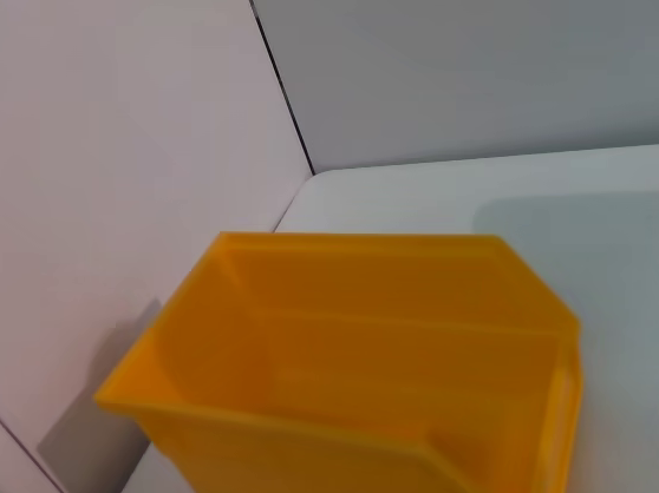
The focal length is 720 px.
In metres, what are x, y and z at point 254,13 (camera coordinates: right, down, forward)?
(-0.066, -0.207, 0.639)

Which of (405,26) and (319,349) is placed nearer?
(319,349)

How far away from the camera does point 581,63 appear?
59.3cm

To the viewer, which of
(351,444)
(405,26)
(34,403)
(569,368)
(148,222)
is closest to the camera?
(351,444)

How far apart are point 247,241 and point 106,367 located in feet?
0.445

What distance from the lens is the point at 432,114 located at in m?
0.661

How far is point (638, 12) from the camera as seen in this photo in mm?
556

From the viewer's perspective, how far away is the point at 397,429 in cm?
43.9

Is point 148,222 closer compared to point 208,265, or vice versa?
point 208,265

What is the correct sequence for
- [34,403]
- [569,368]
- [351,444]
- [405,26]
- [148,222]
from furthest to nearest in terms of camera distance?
1. [405,26]
2. [148,222]
3. [34,403]
4. [569,368]
5. [351,444]

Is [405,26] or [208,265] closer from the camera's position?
[208,265]

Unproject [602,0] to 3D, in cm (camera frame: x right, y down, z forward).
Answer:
(21.1, -19.1, 55.7)

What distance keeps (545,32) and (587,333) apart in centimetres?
26.2

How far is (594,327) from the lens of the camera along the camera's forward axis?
46.0 centimetres

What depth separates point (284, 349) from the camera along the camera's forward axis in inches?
19.20

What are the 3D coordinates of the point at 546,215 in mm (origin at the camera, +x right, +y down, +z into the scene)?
(168, -24, 560)

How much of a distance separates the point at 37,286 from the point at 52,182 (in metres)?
0.064

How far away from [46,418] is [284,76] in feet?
1.242

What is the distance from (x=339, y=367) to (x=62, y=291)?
0.182 metres

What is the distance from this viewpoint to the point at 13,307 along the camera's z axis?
0.419 meters

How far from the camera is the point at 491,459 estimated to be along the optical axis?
406 mm

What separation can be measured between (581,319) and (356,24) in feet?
1.047

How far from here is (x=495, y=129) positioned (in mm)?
651
